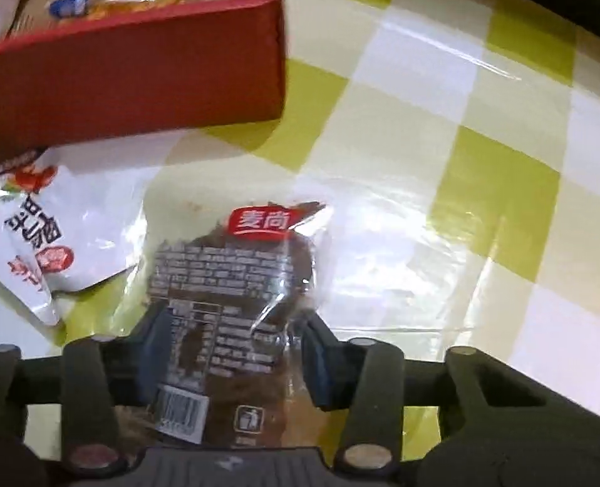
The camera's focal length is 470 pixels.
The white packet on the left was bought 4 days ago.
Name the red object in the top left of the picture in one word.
Box
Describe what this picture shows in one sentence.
A black gripper is positioned around a brown and clear food package on a green and white checked tablecloth, with a white packet and a red box nearby.
Camera-to-spot at pixel (x=488, y=37) range? (in mm)
217 mm.
Is the spot at pixel (x=178, y=32) out past 200 mm from the camera? Yes or no?
No.
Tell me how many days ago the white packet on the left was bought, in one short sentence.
The white packet was bought 4 days ago.
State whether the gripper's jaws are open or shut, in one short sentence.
The gripper's jaws are open.
Going by depth from the camera, is the red box at (x=76, y=101) the nearer one relative to the spot at pixel (x=563, y=111)? Yes or no?
Yes.
